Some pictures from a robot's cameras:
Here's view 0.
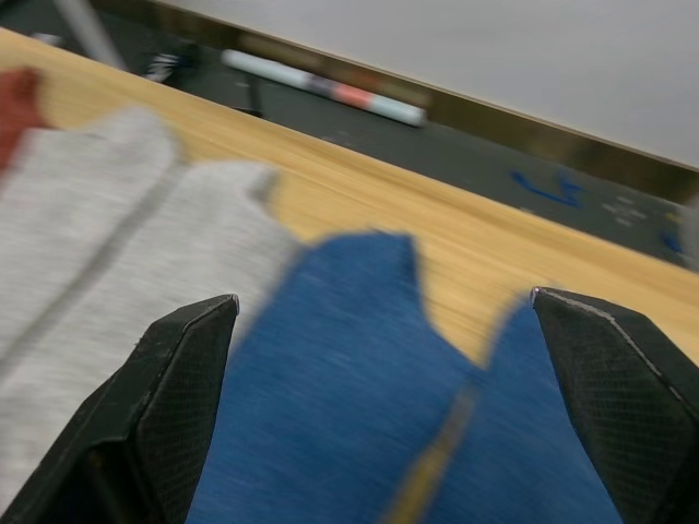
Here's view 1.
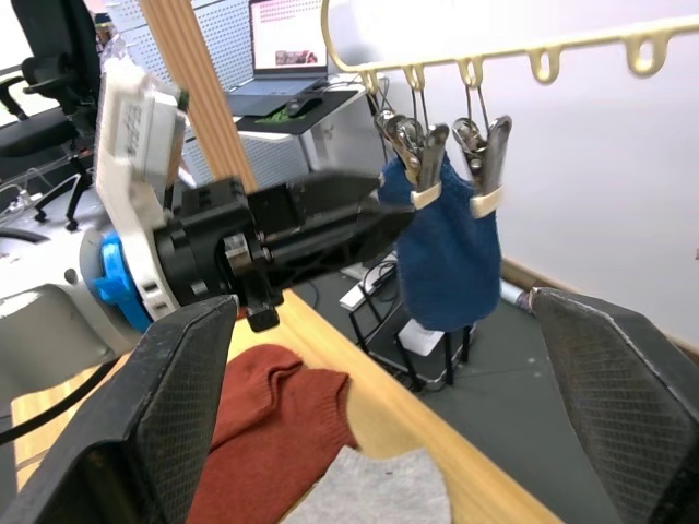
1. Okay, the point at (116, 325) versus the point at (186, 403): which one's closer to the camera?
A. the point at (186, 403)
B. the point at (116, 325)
A
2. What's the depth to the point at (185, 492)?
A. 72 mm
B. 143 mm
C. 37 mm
A
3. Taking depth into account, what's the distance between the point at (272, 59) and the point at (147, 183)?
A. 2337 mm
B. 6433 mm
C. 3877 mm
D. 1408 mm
D
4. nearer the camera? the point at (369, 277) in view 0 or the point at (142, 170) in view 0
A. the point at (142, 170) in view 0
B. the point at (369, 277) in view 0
B
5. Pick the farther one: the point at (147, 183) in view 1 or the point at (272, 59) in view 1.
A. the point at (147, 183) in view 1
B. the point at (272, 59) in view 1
B
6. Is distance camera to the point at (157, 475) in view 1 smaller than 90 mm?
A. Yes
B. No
A
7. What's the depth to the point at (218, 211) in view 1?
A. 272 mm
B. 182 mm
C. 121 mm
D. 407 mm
B
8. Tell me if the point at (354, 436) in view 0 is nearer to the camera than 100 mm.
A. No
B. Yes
A
